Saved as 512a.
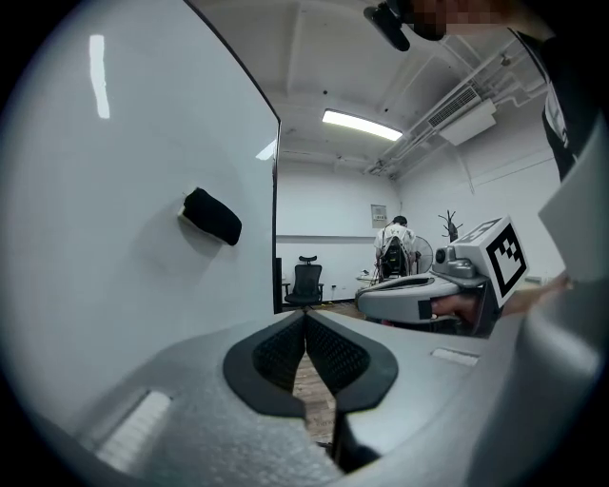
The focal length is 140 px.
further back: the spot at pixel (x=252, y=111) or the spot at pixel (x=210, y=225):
The spot at pixel (x=252, y=111).
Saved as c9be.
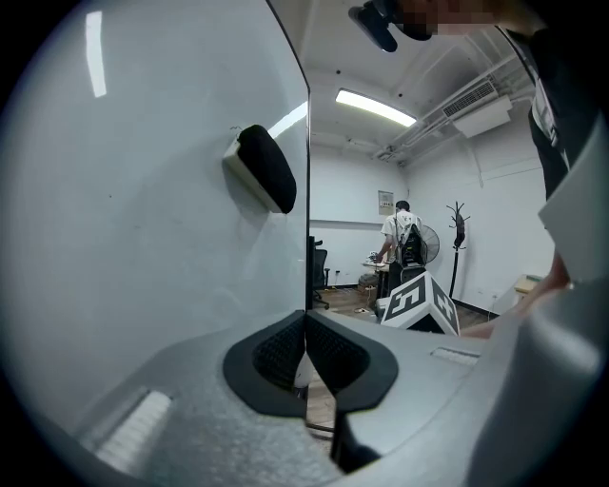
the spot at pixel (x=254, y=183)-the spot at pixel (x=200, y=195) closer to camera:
The spot at pixel (x=200, y=195).
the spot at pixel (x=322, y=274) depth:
2.53 m.
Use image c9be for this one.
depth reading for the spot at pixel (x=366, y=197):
2.88 m.
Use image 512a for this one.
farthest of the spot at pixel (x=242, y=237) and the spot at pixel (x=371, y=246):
The spot at pixel (x=371, y=246).
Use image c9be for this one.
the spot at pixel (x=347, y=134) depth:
2.46 m.
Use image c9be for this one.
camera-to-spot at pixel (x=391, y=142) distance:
2.30 m.
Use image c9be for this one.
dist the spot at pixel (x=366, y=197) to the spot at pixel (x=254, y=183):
3.19 m.
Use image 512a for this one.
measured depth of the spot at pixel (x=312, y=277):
2.61 m.
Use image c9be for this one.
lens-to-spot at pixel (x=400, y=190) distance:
2.96 m.
